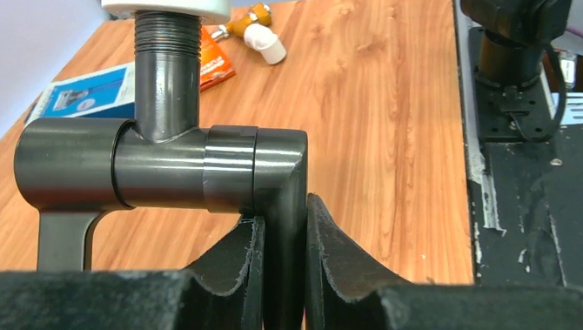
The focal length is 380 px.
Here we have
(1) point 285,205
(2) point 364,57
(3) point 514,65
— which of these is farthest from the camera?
(2) point 364,57

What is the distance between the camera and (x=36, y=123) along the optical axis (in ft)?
0.363

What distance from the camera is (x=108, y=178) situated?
0.106m

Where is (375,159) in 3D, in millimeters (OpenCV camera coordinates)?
(93, -6, 419)

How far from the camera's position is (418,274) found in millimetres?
331

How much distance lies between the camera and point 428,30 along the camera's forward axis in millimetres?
539

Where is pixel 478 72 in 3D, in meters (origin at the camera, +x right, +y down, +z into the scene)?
(0.217, -0.107, 0.434)

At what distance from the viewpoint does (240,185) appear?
10.7cm

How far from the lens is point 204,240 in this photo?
40.4cm

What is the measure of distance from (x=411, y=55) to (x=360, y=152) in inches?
7.16

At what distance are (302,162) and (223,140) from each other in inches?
0.95

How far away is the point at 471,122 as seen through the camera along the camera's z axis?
41.9 centimetres

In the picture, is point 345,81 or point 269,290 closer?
point 269,290

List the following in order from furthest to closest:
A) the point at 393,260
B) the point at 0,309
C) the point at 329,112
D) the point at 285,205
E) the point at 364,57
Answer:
1. the point at 364,57
2. the point at 329,112
3. the point at 393,260
4. the point at 285,205
5. the point at 0,309

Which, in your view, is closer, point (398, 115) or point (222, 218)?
point (222, 218)

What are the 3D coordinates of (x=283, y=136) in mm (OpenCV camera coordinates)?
(-2, -9, 114)

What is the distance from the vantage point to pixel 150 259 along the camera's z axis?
0.404 m

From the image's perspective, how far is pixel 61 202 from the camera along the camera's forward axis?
109mm

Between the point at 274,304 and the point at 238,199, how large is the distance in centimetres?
3.3

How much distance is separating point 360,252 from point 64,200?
0.085 meters

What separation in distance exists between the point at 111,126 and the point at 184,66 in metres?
0.028

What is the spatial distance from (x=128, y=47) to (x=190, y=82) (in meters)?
0.697
